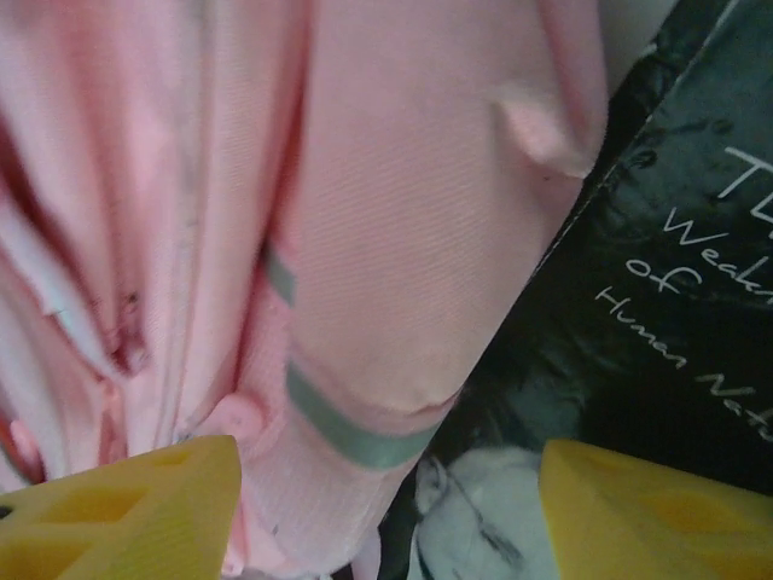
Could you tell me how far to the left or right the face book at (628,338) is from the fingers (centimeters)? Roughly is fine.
Right 4 cm
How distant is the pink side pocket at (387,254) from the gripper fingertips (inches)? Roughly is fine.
2 in
